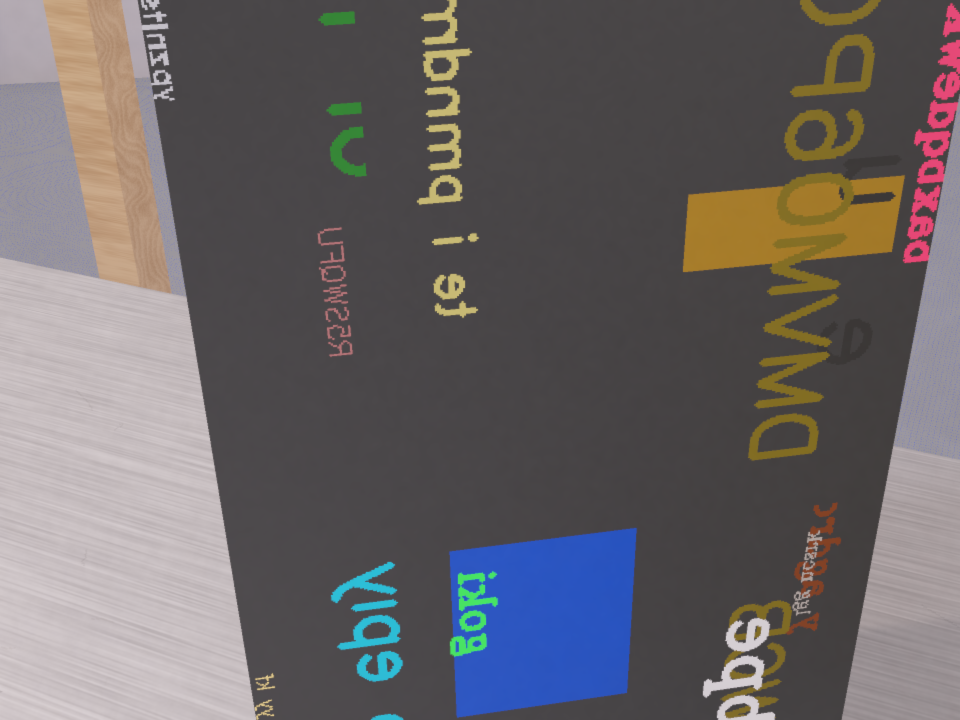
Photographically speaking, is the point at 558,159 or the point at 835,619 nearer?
the point at 558,159

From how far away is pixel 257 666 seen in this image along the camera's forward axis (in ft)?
0.552

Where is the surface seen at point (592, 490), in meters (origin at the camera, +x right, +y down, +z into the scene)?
(0.015, 0.018, 0.162)

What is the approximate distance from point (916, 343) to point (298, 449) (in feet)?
6.893

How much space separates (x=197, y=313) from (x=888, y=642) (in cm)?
19.9

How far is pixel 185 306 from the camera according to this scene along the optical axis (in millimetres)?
423

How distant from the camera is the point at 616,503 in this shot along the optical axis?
0.539ft

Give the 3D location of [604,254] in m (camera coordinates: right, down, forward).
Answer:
(0.015, -0.013, 0.144)

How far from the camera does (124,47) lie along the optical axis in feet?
4.749

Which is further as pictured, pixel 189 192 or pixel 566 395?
pixel 566 395

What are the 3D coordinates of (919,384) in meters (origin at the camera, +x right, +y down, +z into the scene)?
(0.723, 0.040, 1.987)

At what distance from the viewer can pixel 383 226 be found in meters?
0.138

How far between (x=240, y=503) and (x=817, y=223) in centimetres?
8.0

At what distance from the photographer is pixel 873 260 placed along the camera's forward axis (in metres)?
0.151

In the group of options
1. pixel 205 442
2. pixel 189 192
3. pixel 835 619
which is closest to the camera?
pixel 189 192

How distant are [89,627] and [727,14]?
8.64 inches

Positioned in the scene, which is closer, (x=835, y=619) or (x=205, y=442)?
(x=835, y=619)

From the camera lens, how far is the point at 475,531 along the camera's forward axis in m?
0.163

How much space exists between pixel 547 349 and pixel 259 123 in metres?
0.045

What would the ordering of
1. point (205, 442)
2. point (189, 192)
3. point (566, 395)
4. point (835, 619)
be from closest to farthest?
1. point (189, 192)
2. point (566, 395)
3. point (835, 619)
4. point (205, 442)

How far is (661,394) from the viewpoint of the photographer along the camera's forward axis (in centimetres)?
15.6

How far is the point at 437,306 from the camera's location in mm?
144

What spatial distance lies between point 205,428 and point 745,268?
0.787 feet
